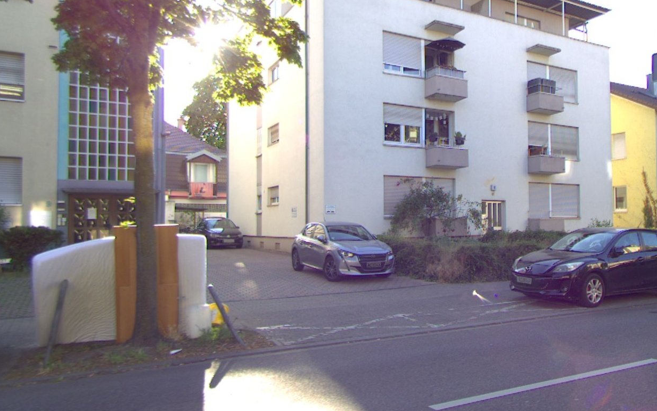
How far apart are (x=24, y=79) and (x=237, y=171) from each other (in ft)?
51.4

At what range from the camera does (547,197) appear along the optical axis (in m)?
24.6

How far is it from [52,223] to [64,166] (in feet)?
5.19

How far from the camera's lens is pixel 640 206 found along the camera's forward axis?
28741 mm

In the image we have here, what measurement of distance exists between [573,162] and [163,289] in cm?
2333

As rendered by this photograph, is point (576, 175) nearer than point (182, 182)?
Yes

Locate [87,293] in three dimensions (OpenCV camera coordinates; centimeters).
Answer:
(-308, 109, 724)

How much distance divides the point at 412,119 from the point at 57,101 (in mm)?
12454

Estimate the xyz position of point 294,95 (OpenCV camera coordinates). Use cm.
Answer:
(-137, -444, 2229)

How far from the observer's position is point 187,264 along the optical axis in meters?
7.43

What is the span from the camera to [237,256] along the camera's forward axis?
19.5 m

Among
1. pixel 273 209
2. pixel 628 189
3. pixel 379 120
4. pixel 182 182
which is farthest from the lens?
pixel 182 182

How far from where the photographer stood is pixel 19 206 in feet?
50.7

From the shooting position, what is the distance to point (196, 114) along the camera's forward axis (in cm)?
5553

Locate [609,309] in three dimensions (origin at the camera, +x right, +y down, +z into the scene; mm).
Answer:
(5051, 1794, 8907)

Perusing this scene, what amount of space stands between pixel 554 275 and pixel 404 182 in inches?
479

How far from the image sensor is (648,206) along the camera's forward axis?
28.3 m

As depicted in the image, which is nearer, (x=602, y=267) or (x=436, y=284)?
(x=602, y=267)

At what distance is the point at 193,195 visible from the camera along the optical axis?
39009mm

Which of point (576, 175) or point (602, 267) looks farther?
point (576, 175)

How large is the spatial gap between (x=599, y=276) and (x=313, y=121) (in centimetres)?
1301

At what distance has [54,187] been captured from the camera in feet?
51.8

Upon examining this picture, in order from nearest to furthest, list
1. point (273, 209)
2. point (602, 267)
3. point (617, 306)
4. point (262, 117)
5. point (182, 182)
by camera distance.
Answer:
point (617, 306), point (602, 267), point (273, 209), point (262, 117), point (182, 182)
